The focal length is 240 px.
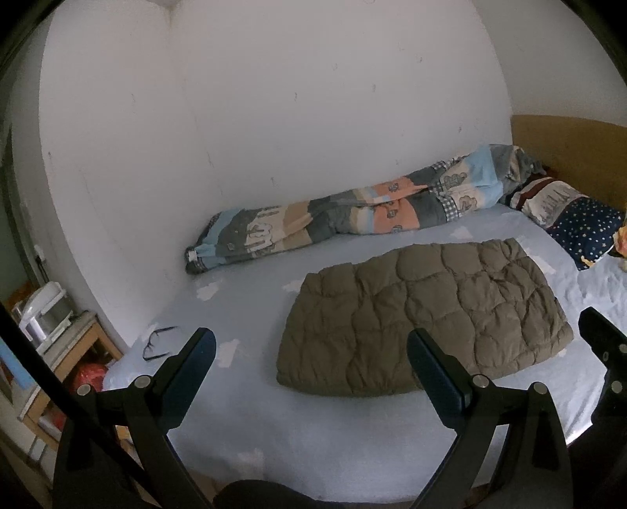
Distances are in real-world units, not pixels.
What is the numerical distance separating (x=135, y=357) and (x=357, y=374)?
2.281 feet

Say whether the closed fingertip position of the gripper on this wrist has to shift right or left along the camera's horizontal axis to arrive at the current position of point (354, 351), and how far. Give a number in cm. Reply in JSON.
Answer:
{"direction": "right", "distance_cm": 6.5}

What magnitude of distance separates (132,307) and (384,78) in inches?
62.25

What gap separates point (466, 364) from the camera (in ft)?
0.87

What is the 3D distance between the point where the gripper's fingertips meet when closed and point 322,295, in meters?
0.36

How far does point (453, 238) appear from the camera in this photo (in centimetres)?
72.0

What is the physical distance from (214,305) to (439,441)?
750mm

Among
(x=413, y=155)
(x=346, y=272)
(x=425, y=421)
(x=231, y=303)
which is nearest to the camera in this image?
(x=425, y=421)

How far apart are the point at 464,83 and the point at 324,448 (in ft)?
5.46

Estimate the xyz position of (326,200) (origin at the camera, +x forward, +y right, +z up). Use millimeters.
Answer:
(1052, 62, 276)

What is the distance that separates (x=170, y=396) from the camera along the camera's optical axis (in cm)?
6.3

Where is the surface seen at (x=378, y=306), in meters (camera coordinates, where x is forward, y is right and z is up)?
(0.400, 0.113, -0.075)

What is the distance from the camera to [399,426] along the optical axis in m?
0.28

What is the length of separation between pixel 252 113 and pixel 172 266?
943 millimetres

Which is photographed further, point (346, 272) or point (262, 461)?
point (346, 272)

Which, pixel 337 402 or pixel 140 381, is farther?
pixel 337 402

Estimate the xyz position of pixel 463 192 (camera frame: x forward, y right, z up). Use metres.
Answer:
(0.785, 0.590, 0.274)

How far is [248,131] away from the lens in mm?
1228

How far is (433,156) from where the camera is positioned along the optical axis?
3.778 ft

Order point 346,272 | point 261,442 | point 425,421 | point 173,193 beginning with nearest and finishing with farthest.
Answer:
1. point 425,421
2. point 261,442
3. point 346,272
4. point 173,193

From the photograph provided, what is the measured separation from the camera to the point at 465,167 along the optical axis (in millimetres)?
812

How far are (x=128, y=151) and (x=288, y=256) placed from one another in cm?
83.4

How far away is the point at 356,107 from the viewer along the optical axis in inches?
42.82

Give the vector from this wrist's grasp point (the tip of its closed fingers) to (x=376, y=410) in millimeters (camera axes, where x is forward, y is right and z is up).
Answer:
(191, 101, -198)

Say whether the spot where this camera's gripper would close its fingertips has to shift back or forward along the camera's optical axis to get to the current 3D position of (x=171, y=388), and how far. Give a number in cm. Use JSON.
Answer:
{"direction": "back", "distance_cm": 6.5}

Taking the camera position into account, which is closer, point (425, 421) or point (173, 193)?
point (425, 421)

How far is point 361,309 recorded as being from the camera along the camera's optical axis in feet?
1.36
